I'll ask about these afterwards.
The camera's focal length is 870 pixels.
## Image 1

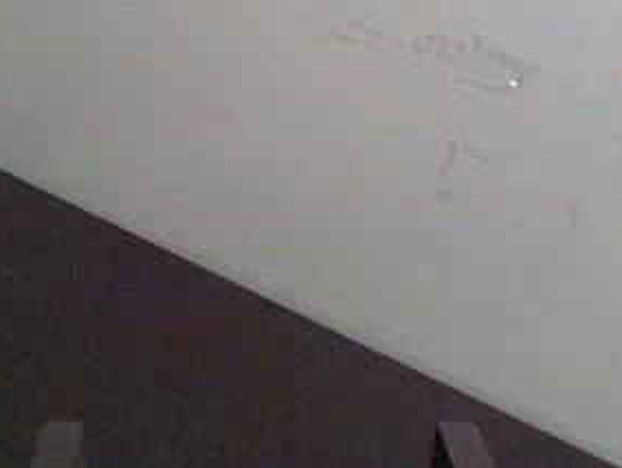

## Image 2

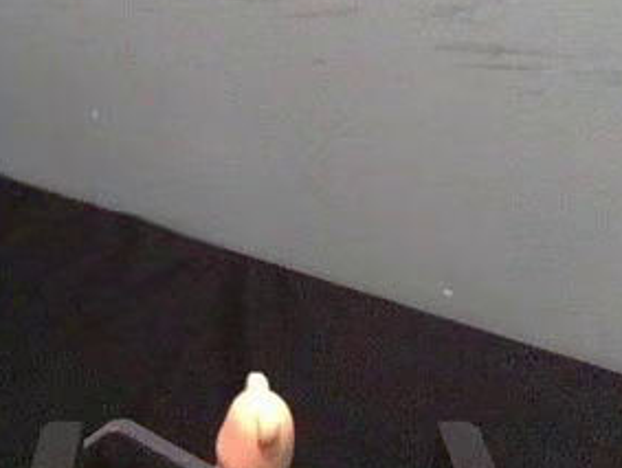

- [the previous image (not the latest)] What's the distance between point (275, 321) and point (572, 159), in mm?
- About 158 mm, straight-line.
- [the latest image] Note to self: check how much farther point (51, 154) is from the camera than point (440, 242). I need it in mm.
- 178 mm, approximately.
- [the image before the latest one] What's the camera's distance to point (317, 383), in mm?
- 408 mm.
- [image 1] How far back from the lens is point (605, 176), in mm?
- The camera is 405 mm from point (605, 176).
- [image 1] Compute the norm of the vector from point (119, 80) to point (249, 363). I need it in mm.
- Roughly 155 mm.
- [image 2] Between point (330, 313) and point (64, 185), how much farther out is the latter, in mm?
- My estimate is 172 mm.
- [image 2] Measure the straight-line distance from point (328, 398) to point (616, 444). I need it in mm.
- Estimated: 135 mm.
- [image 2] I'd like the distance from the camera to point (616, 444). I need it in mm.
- Approximately 415 mm.
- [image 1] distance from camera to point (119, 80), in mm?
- Around 428 mm.
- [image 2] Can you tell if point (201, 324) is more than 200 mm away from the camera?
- yes
